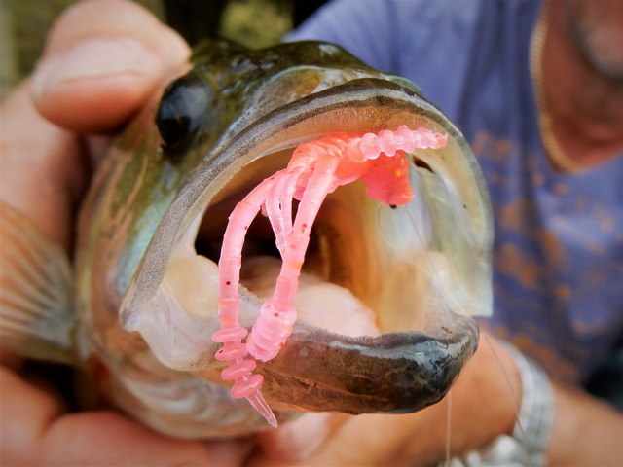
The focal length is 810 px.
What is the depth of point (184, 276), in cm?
16.3
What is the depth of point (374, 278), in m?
0.178
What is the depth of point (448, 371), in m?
0.150
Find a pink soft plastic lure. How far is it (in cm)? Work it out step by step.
Location: (294, 236)
Edges: (221, 377), (402, 125)
Size in pixels = √((402 - 221)² + (377 - 125)²) = 310 px
Actual size ≈ 5.6 cm
Distance from the camera = focal length × actual size / size in pixels = 810 × 5.6 / 310 = 14.6 cm
